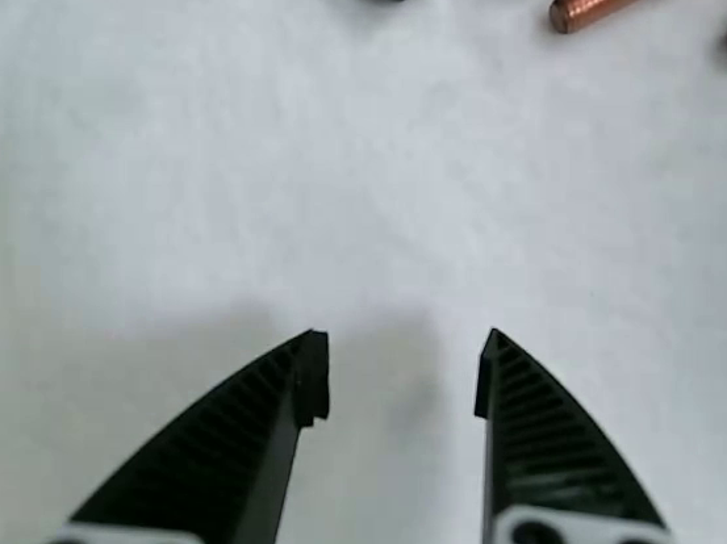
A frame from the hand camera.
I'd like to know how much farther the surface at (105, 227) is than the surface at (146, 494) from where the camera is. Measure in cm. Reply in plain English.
Approximately 6.1 cm.

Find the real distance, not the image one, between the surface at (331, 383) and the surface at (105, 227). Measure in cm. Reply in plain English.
Close to 6.8 cm.

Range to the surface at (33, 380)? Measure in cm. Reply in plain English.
About 14.2 cm from the camera.

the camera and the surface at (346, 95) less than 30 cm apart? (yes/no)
yes

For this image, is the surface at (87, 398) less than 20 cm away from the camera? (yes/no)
yes

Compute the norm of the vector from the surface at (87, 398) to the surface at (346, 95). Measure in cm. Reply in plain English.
About 9.6 cm.

